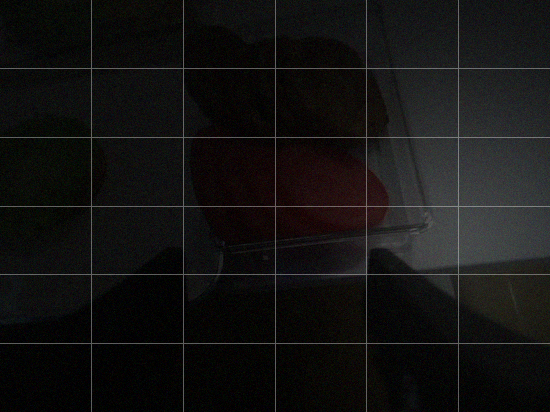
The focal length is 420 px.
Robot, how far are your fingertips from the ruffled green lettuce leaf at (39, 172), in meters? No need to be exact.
0.30
